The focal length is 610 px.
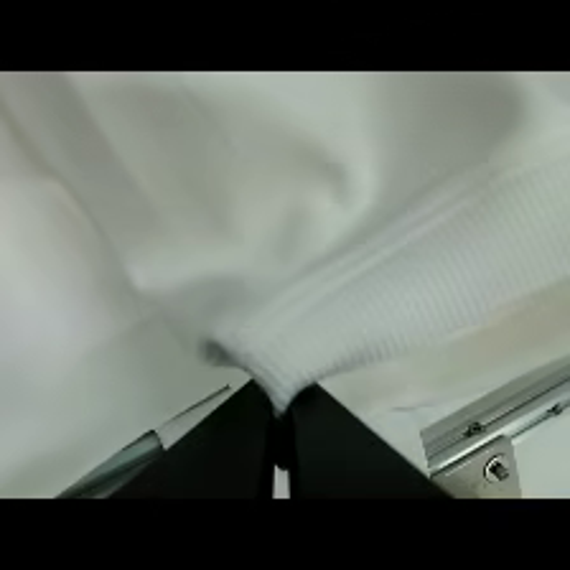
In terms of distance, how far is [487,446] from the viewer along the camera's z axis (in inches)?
15.27
